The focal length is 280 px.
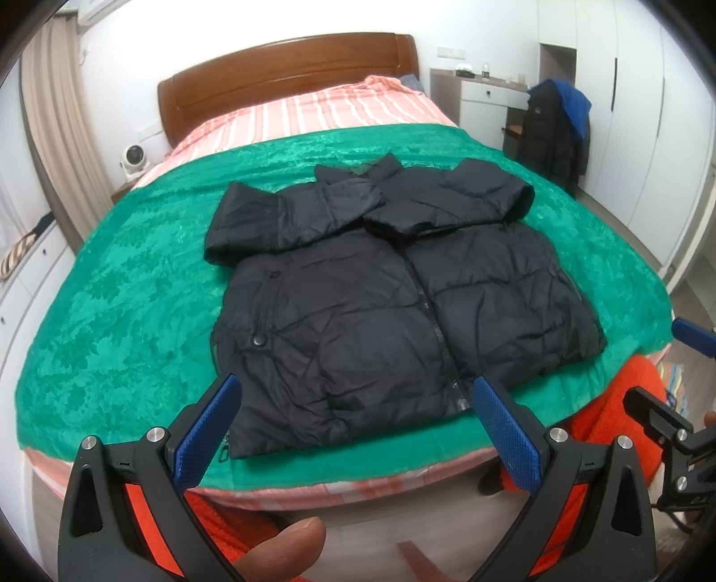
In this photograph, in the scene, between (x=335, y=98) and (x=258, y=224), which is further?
(x=335, y=98)

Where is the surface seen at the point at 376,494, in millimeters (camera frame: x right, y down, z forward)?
(21, 227, 263)

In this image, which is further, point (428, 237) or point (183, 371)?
point (428, 237)

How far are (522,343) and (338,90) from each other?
6.020ft

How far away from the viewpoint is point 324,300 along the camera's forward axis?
1.054ft

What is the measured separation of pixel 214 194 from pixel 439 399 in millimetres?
744

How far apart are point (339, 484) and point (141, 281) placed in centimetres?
52.6

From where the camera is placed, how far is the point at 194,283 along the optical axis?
0.428m

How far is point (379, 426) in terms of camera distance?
245 mm

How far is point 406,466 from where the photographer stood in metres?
0.246

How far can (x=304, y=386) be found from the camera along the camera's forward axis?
27.0cm

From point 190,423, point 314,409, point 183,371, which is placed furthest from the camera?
point 183,371

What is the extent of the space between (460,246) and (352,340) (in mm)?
205

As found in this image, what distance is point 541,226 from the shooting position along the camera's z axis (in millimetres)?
491

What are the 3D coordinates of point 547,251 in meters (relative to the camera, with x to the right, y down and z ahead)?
(0.285, -0.070, 0.341)

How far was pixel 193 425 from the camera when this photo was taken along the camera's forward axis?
0.070m

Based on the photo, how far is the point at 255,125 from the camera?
1240 mm

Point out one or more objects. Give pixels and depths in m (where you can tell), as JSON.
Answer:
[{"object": "green blanket", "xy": [116, 313]}, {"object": "black puffer jacket", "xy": [380, 295], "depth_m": 0.322}]
